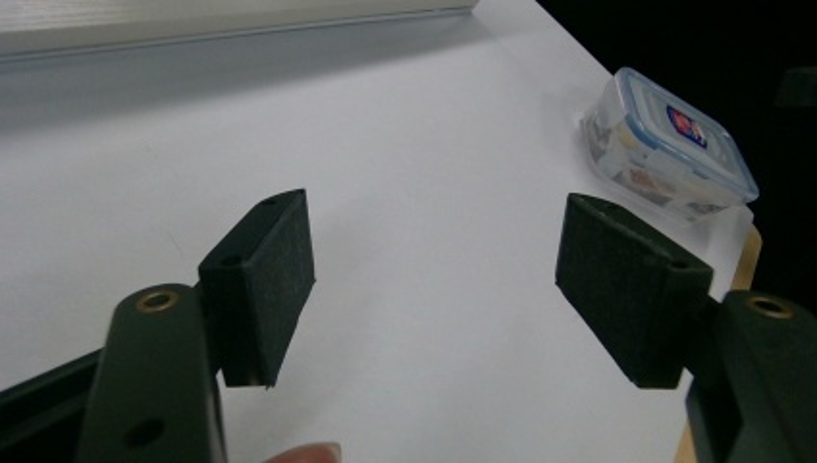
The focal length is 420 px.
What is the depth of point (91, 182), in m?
0.16
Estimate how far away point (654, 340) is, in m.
0.08
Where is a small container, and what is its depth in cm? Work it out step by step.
Location: (675, 149)
Edges: (592, 106), (746, 204)
Apparent span = √((746 − 592)² + (204 − 106)²) = 183 px
Actual span ≈ 13.3 cm
Distance = focal length × actual span / apparent span = 420 × 13.3 / 183 = 30.5 cm
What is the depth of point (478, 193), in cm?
25.3
